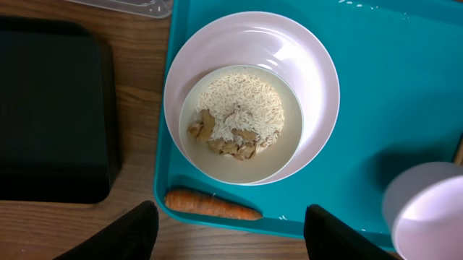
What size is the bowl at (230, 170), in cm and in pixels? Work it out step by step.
Physical span: about 12.1 cm
Endpoints: (179, 124), (302, 124)
Span in pixels = 302 - 179 = 123 px
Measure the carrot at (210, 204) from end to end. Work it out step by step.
Physical span: about 11.8 cm
Endpoints: (165, 198), (256, 211)
Span in pixels = sqrt((256 - 165)^2 + (211 - 198)^2) = 92 px
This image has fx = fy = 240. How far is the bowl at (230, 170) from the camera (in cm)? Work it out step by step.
Distance = focal length * physical span / span in pixels = 240 * 12.1 / 123 = 23.6 cm
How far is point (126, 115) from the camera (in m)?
0.27
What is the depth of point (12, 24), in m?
0.24
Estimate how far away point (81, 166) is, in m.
0.29
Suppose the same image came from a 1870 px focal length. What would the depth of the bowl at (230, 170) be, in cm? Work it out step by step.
Distance = focal length * physical span / span in pixels = 1870 * 12.1 / 123 = 184.0 cm
